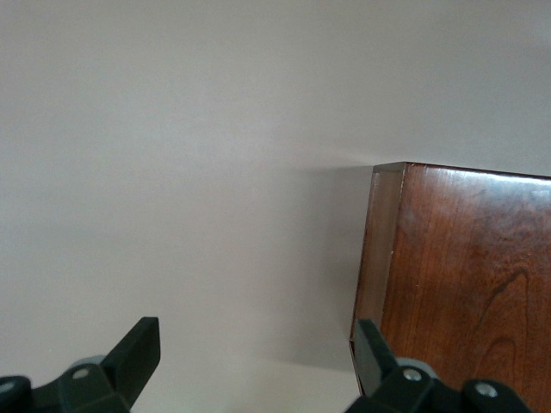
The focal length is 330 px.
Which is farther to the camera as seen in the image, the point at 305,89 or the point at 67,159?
the point at 67,159

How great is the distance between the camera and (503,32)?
22.47 inches

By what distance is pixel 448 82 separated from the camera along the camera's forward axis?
1.925 ft

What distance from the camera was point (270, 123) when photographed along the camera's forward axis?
0.62 meters

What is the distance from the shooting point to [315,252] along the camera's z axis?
0.64m

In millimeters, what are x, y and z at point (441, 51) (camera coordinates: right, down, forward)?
(287, -281, 583)

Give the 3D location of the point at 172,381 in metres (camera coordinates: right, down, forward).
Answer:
(-0.223, 0.362, 0.700)

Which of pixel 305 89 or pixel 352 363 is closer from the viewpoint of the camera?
pixel 305 89

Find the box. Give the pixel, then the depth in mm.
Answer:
(465, 275), 411 mm

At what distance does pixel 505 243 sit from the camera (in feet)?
1.32

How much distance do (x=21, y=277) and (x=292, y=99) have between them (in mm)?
679

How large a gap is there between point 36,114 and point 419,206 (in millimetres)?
735

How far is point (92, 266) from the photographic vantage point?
0.69 meters

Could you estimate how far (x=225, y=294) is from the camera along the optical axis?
0.67 m

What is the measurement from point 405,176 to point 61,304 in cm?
72.7

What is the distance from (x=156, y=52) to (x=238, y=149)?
0.24 m

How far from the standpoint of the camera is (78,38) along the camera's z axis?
64.4cm
